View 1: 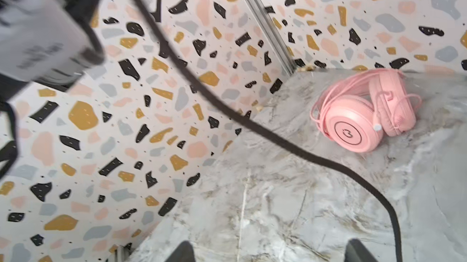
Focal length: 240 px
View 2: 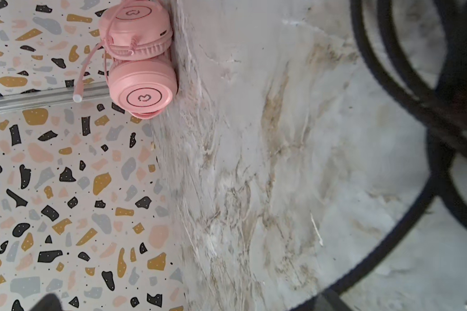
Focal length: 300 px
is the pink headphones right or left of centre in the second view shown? left
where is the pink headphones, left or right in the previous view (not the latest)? right
